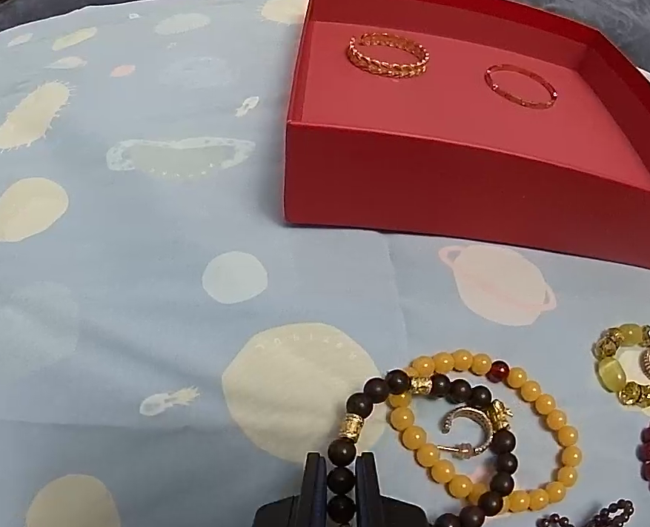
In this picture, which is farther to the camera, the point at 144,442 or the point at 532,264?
the point at 532,264

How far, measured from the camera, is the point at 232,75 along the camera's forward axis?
270 millimetres

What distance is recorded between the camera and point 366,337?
15.8 cm

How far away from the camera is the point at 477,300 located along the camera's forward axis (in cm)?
17.3

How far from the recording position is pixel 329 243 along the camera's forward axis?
18.4cm

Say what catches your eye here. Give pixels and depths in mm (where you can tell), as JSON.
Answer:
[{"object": "blue patterned cloth", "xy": [79, 311], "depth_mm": 157}, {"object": "gold chain bangle", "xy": [387, 55]}, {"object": "red box", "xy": [487, 185], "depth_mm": 166}, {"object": "orange bead bracelet", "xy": [542, 403]}, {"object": "dark brown bead bracelet", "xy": [457, 394]}, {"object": "thin red-gold bangle", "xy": [520, 86]}]

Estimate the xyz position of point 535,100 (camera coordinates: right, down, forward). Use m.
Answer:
(0.147, -0.123, 0.290)

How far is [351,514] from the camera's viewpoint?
111mm

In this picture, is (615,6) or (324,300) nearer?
(324,300)

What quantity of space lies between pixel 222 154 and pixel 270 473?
0.15 meters

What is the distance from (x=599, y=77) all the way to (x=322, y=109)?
0.25m

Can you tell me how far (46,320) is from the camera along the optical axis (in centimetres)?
15.3

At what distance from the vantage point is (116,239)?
0.587 feet

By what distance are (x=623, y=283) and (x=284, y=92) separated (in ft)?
0.69

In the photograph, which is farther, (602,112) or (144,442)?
(602,112)

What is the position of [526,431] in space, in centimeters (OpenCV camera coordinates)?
(7.0, 5.6, 14.0)

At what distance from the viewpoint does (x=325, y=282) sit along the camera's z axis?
0.17 m

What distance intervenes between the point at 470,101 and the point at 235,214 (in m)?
0.17
